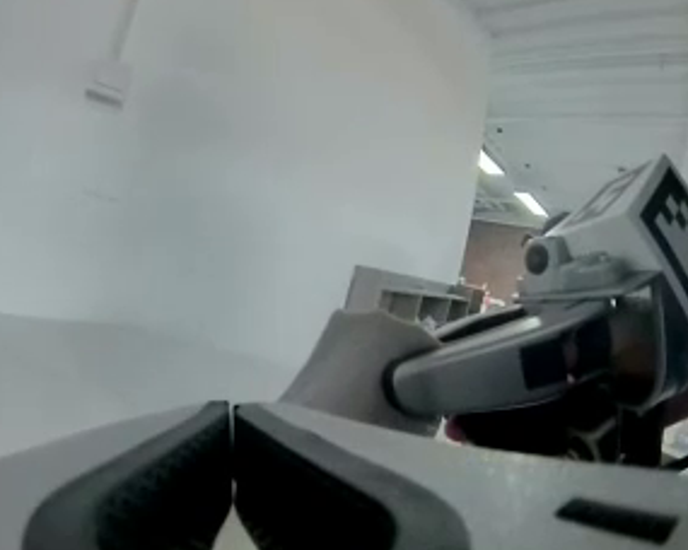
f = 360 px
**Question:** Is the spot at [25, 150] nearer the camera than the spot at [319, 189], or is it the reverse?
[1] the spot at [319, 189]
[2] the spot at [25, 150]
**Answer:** [2] the spot at [25, 150]

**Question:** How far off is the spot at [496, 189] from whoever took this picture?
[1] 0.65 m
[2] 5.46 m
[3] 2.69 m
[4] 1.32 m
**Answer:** [2] 5.46 m

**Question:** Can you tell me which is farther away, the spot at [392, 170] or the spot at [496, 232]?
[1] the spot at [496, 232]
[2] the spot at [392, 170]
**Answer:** [1] the spot at [496, 232]

